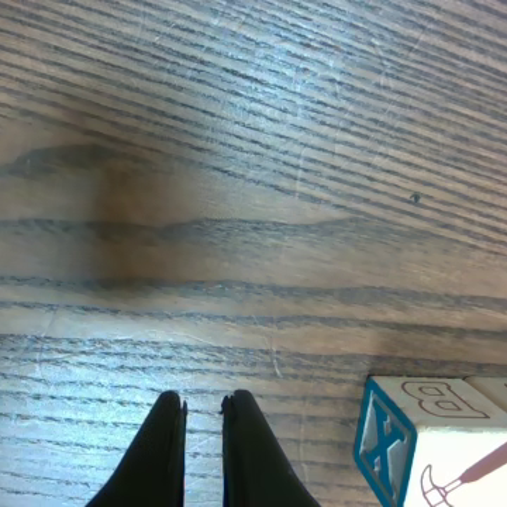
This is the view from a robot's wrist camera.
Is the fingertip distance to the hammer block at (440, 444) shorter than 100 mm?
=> yes
